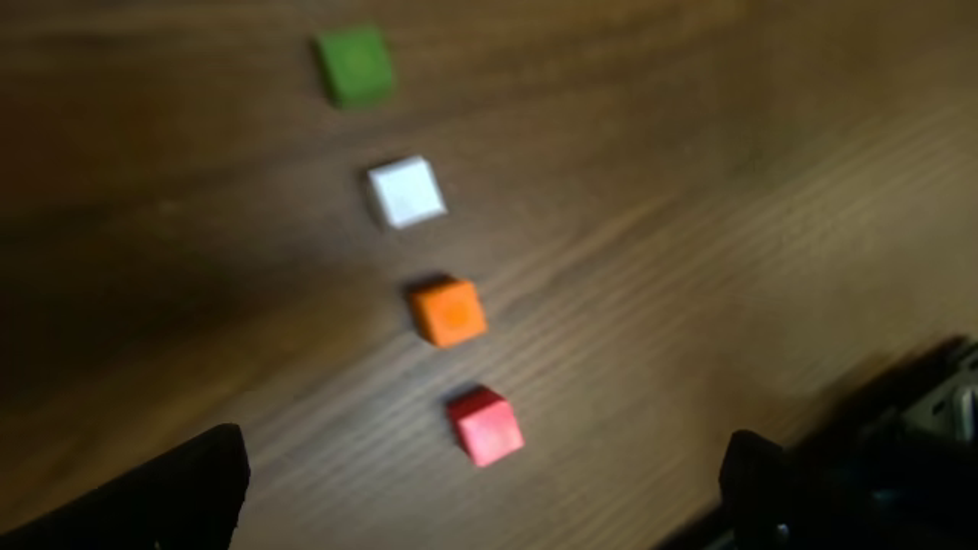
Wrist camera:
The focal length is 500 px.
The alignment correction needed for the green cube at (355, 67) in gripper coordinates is 6.4cm left and 5.9cm up.
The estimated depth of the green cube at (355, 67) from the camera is 21.5cm.
